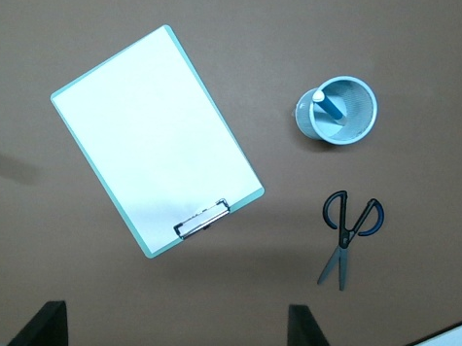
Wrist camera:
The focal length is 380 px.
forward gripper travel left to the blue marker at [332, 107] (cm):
37.2
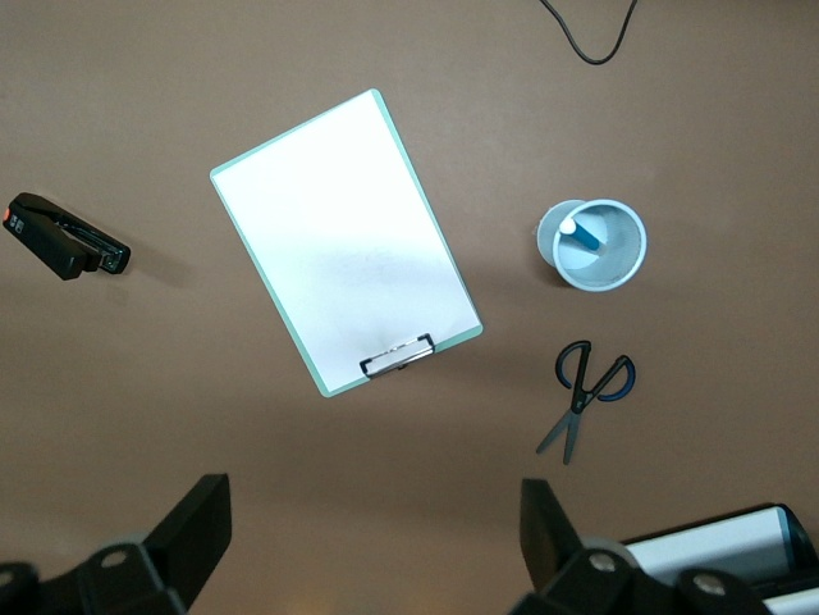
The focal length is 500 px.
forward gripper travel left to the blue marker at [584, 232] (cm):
33.9
